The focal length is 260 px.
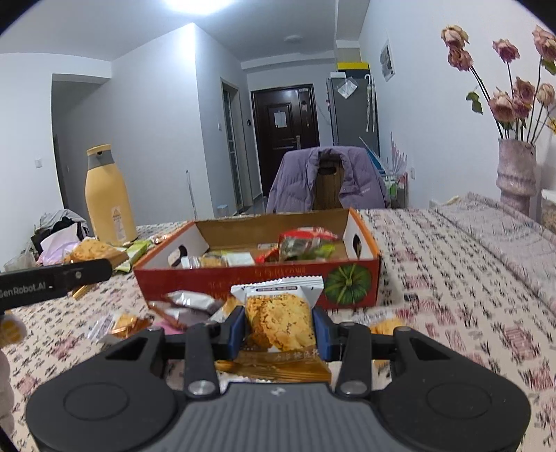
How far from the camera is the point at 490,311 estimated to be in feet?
0.807

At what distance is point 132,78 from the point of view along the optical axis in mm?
2359

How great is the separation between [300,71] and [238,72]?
45.31 inches

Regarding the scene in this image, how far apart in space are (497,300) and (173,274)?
17.56 inches

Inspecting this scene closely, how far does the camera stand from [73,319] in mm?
324

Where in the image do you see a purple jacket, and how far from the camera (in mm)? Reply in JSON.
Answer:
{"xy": [361, 180], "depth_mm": 1192}

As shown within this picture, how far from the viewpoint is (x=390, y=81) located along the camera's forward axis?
1804 mm

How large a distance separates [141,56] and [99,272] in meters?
3.633

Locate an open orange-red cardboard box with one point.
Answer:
[242,279]

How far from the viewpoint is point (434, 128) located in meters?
1.206

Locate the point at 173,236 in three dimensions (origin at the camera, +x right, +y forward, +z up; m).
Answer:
(-0.191, 0.442, 0.026)

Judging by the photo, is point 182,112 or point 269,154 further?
point 269,154

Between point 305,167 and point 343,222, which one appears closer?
point 343,222

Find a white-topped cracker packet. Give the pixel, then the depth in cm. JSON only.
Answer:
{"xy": [278, 313], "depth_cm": 12.8}

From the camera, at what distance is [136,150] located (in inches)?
107.95

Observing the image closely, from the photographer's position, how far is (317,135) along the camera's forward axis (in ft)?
14.565

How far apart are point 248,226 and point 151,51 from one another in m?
3.333

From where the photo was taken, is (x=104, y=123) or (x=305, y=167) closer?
(x=305, y=167)

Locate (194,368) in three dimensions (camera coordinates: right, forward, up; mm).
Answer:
(-24, 64, -33)

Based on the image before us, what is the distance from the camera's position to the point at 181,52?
220.0 centimetres
